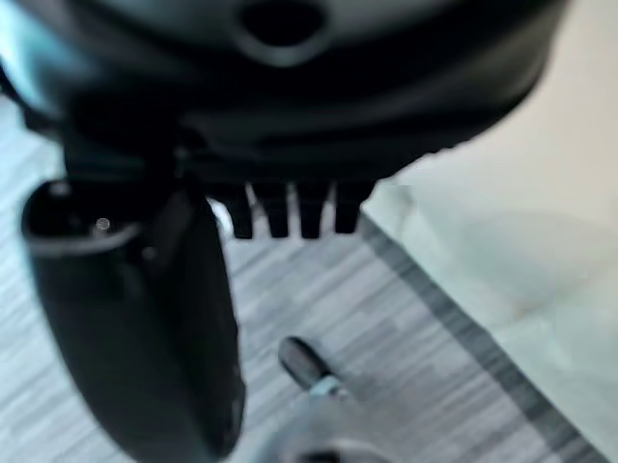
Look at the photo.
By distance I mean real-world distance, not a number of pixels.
[request] Please give distance of point x=349, y=157 from point x=326, y=254. Tell me briefly.
[reply] That's roughly 61.5 cm.
[request] Please give distance of point x=288, y=120 from point x=528, y=267. Tell me briefly.
[reply] That's roughly 22.0 cm.
[request] Please give distance of point x=57, y=198 from point x=278, y=133. Tell me briefly.
[reply] That's roughly 5.2 cm.
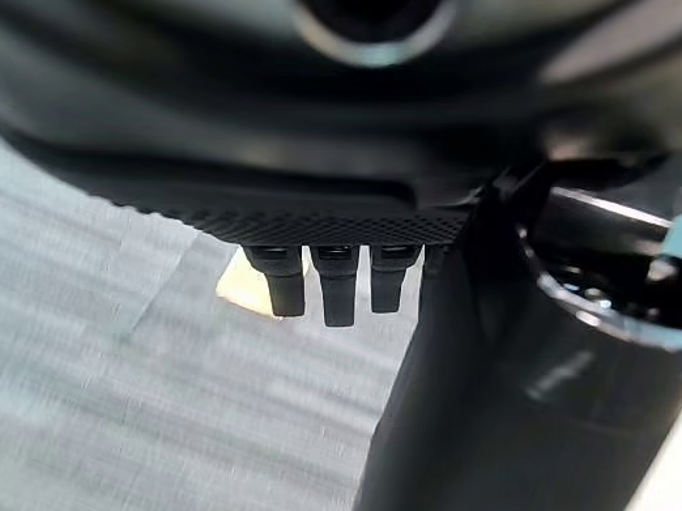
[request] Please give distance of point x=583, y=309 from point x=524, y=307. Tell me briefly.
[reply] That's roughly 0.8 cm.
[request] Please give distance of point x=85, y=169 from point x=389, y=445. Tell me briefly.
[reply] That's roughly 7.6 cm.
[request] Please give distance of point x=89, y=45 from point x=56, y=144. Tell me briefly.
[reply] That's roughly 2.1 cm.
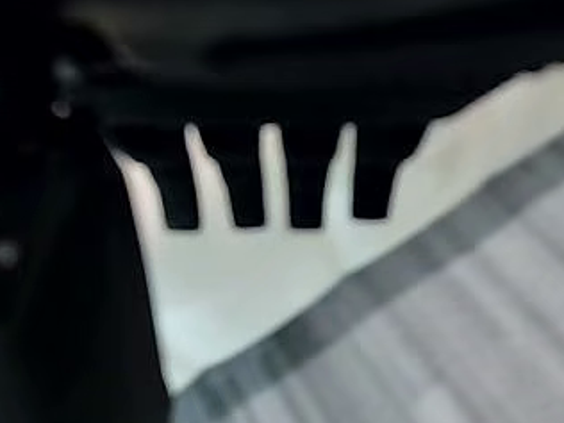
[request] Please give distance of point x=452, y=68 from point x=336, y=20. Tell me briefly.
[reply] That's roughly 1.7 cm.
[request] Please give distance of point x=150, y=36 from point x=104, y=29. Tell me briefly.
[reply] That's roughly 0.5 cm.
[request] Please give distance of point x=190, y=200 from point x=13, y=225. Tell me briefly.
[reply] That's roughly 5.5 cm.
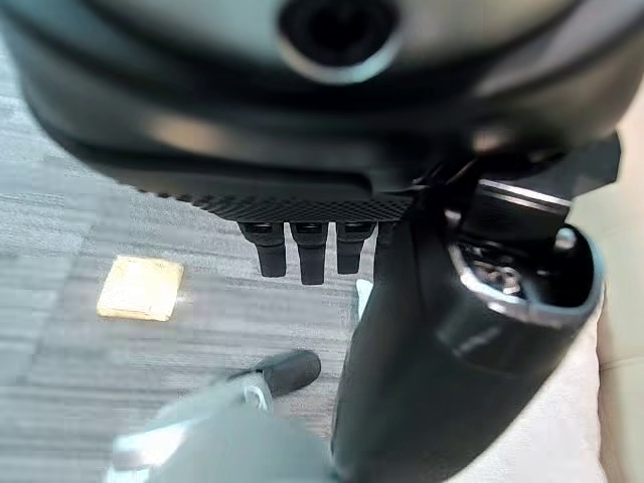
[request] Please give distance of point x=114, y=421 from point x=187, y=308. Tell me briefly.
[reply] That's roughly 21.3 cm.
[request] Please give distance of point x=324, y=143 from point x=232, y=310. Tell me briefly.
[reply] That's roughly 60.3 cm.
[request] Please give distance of point x=91, y=465 from point x=23, y=424. Tell me briefly.
[reply] That's roughly 13.4 cm.
